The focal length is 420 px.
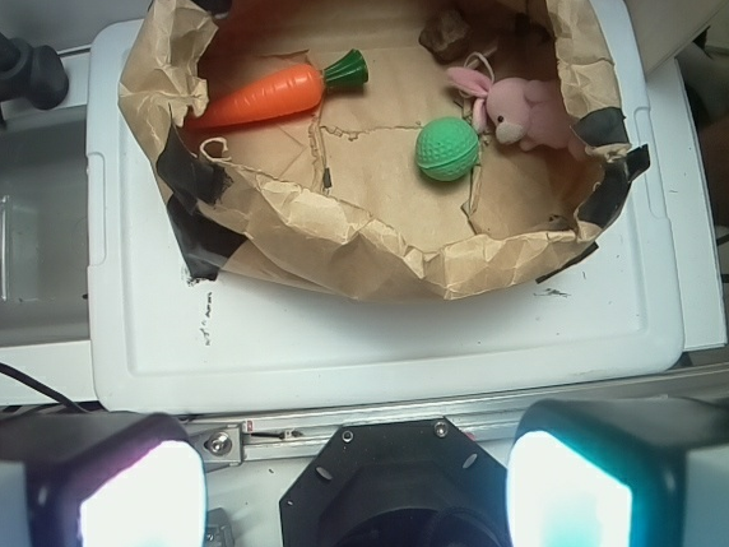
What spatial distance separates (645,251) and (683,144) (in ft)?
0.302

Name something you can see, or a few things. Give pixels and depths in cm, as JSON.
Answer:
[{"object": "carrot", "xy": [267, 94], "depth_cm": 28.3}, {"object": "ball", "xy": [446, 149], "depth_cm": 27.2}]

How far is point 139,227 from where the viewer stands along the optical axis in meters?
0.289

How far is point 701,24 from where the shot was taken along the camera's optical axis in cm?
24.3

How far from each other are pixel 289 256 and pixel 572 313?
0.206 metres

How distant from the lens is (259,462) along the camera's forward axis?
0.273 meters

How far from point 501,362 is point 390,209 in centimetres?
12.9

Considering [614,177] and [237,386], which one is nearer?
[614,177]

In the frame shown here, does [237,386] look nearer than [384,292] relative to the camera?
No

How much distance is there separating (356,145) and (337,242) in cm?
14.7

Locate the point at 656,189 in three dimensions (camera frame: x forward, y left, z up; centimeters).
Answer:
(30.4, -21.3, 6.1)

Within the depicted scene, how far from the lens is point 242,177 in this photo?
0.566 ft

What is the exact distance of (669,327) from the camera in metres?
0.290

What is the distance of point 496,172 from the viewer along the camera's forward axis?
301mm

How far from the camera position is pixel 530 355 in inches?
11.21

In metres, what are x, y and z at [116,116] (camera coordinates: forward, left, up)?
(0.299, 0.184, 0.118)

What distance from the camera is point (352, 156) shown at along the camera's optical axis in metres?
0.300
